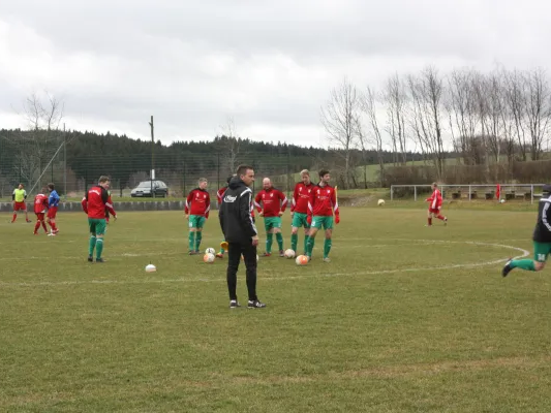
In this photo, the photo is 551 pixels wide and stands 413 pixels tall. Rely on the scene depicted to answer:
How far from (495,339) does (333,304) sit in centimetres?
268

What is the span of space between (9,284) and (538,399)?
9.29 m

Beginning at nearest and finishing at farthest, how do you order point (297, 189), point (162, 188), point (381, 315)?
point (381, 315), point (297, 189), point (162, 188)

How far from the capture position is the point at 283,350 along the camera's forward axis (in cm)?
658

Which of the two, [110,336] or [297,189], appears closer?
[110,336]

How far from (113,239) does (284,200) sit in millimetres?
8592

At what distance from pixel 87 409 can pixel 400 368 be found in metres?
2.80

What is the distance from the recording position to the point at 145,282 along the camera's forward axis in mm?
11556

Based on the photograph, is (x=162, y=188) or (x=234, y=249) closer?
(x=234, y=249)

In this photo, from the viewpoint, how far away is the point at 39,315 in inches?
336

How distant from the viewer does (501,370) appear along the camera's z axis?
19.1 feet

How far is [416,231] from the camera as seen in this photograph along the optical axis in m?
24.2

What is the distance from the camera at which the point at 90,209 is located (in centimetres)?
1477

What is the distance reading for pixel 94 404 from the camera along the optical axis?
506cm

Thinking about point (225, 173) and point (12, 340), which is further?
point (225, 173)

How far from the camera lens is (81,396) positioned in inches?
206

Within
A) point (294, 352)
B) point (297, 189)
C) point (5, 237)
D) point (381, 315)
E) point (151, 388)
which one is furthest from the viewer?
point (5, 237)

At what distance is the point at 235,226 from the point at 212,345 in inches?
99.4

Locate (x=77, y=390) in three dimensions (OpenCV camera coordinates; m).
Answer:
(-1.67, 1.55, 5.39)

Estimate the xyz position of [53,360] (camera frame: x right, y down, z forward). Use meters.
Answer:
(-2.18, 1.51, 6.28)

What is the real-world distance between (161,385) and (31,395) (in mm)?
1054

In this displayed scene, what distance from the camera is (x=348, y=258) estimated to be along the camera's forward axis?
50.0 feet

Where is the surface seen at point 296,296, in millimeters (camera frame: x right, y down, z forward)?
(318, 1390, 9835)
